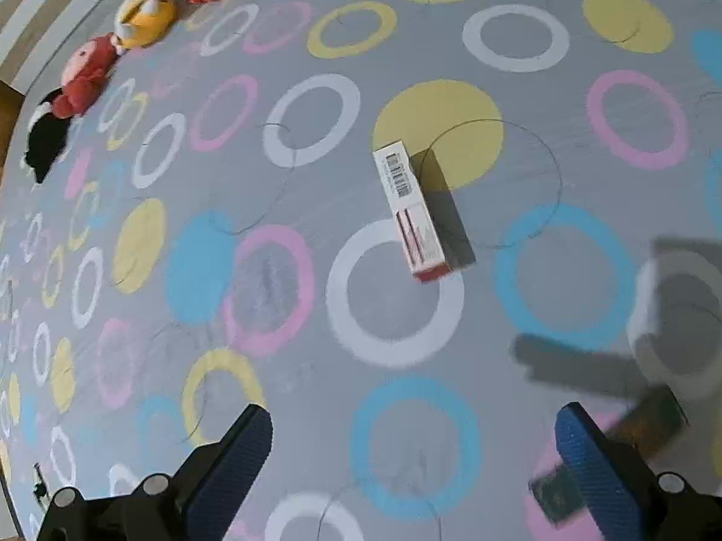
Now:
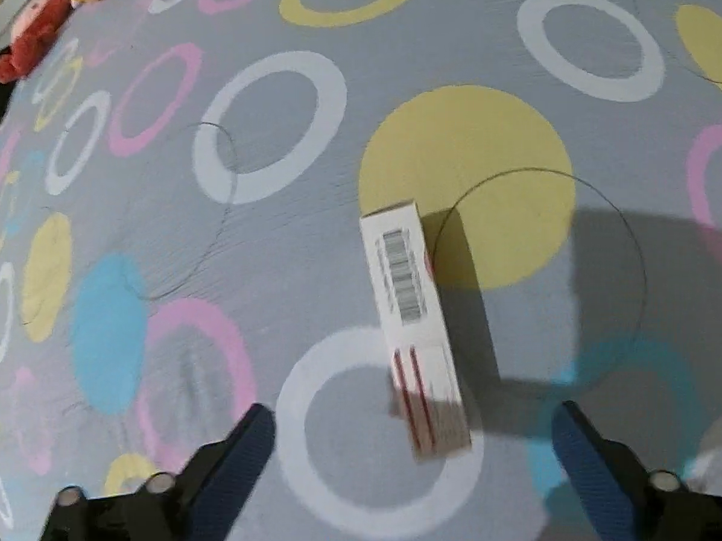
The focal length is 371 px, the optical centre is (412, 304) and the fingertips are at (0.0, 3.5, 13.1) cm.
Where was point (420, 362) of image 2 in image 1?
[410, 216]
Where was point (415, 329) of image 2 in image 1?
[406, 199]
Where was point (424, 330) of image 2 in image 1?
[411, 198]
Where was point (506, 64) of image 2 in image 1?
[457, 62]
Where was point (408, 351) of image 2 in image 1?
[403, 211]
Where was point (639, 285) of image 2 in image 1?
[556, 176]
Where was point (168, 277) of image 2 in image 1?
[251, 217]
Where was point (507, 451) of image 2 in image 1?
[479, 282]
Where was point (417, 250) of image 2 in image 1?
[404, 162]
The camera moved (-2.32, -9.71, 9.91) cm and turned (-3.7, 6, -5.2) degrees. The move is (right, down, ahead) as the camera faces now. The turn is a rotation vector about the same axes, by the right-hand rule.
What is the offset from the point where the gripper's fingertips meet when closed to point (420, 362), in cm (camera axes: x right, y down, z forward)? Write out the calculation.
In image 1: (410, 216)
Lens distortion: small
Without the rotation = (410, 216) rotated by (3.7, -6, 5.2) degrees = (380, 188)
Disparity in y = 188 - 362 = -174 px
Pixels from centre = 188 - 304 = -116 px
Depth = (focal length · move down - pixels from centre · move ahead) / disparity = (371 · (-9.71) - (-116) · 9.91) / (-174) = (-3602.41 - (-1149.56)) / (-174) = -2452.85 / (-174) = 14.1 cm
Right of the camera = (x - centre x) · depth / focal length = (420 - 412) · 14.1 / 371 = 0.3 cm
Down from the camera = (y - centre y) · depth / focal length = (362 - 304) · 14.1 / 371 = 2.2 cm
Offset = (right, down, depth) - fingertips = (0.3, 2.2, 14.1) - (0.0, 3.5, 13.1) = (0.3, -1.3, 1.0) cm
Would the fingertips close on that exact spot? maybe
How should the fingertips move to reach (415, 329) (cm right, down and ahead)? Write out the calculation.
In image 1: (406, 199)
Lens distortion: small
Without the rotation = (406, 199) rotated by (3.7, -6, 5.2) degrees = (377, 170)
Disparity in y = 170 - 329 = -159 px
Pixels from centre = 170 - 304 = -134 px
Depth = (focal length · move down - pixels from centre · move ahead) / disparity = (371 · (-9.71) - (-134) · 9.91) / (-159) = (-3602.41 - (-1327.94)) / (-159) = -2274.47 / (-159) = 14.3 cm
Right of the camera = (x - centre x) · depth / focal length = (415 - 412) · 14.3 / 371 = 0.1 cm
Down from the camera = (y - centre y) · depth / focal length = (329 - 304) · 14.3 / 371 = 1.0 cm
Offset = (right, down, depth) - fingertips = (0.1, 1.0, 14.3) - (0.0, 3.5, 13.1) = (0.1, -2.5, 1.2) cm
Would the fingertips close on that exact spot? no
